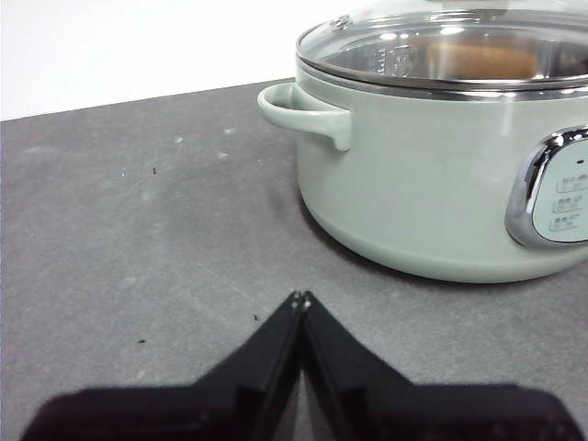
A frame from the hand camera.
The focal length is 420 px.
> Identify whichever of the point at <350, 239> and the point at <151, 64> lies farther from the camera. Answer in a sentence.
Of the point at <350, 239> and the point at <151, 64>, the one farther from the camera is the point at <151, 64>.
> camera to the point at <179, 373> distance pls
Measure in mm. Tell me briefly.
The camera depth at the point at <179, 373> is 245 millimetres.
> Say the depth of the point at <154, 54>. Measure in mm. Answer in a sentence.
Measured from the camera, the point at <154, 54> is 665 millimetres away.
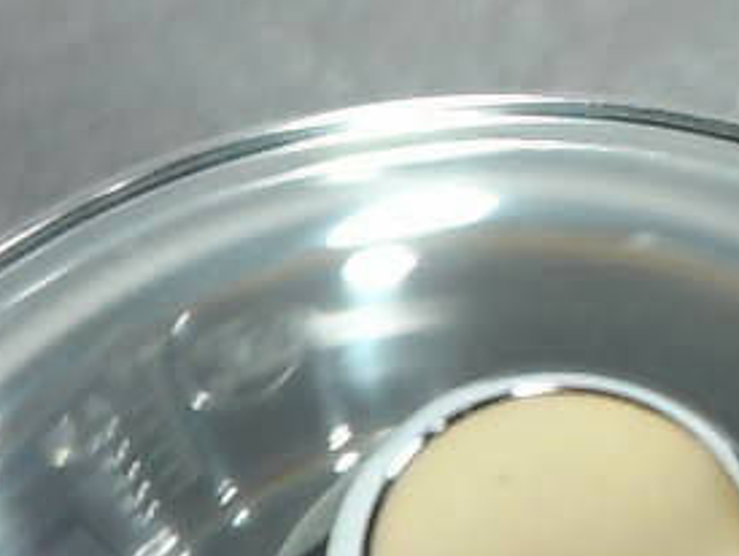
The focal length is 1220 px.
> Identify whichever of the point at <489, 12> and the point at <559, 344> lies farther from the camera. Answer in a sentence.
Of the point at <489, 12> and the point at <559, 344>, the one farther from the camera is the point at <489, 12>.
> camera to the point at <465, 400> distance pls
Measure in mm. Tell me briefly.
The camera depth at the point at <465, 400> is 118 millimetres.
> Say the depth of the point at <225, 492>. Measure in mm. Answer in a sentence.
Measured from the camera, the point at <225, 492> is 233 millimetres away.
